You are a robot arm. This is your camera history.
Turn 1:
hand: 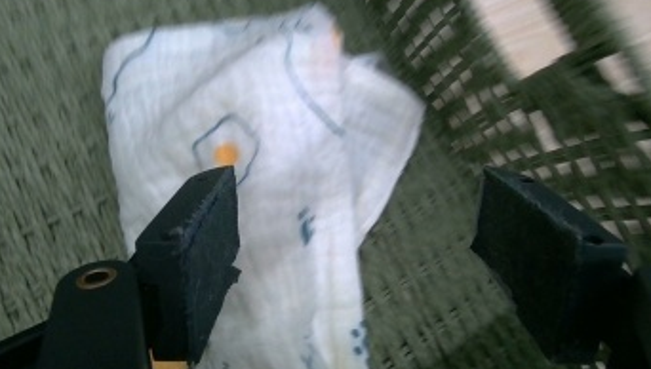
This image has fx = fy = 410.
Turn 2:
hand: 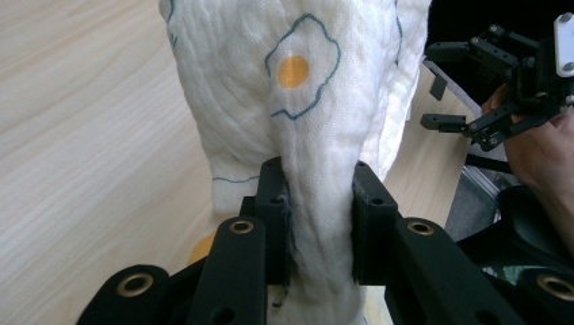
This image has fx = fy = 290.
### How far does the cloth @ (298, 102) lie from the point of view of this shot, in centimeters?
About 8.3 centimetres.

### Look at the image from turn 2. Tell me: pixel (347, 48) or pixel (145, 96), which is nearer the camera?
Pixel (347, 48).

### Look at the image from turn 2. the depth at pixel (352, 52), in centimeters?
About 7.8 centimetres.

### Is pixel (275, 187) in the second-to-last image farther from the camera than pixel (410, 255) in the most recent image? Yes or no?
Yes.

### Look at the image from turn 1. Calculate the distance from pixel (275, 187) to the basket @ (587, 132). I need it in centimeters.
About 11.5 centimetres.

